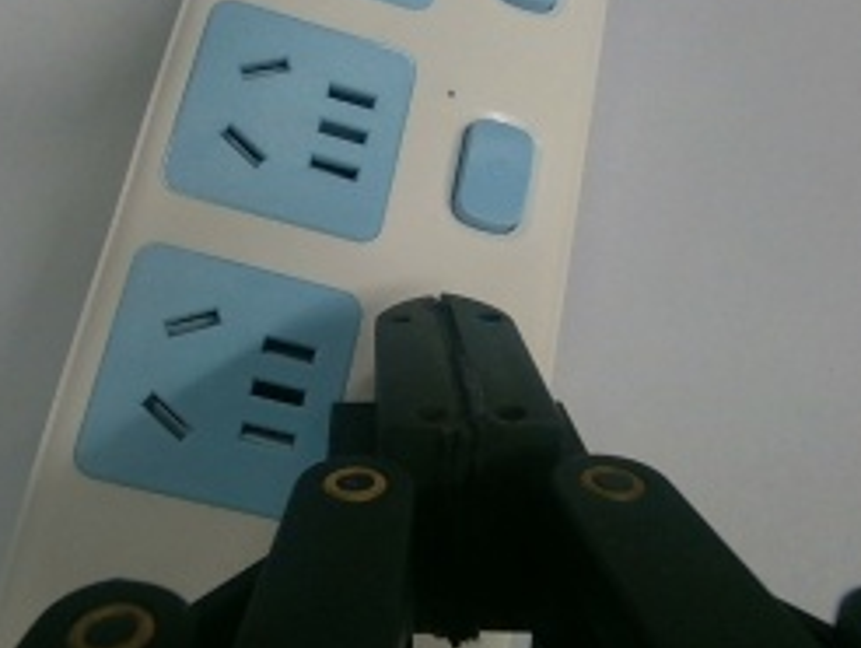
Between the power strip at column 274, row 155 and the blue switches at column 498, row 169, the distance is 4 cm.
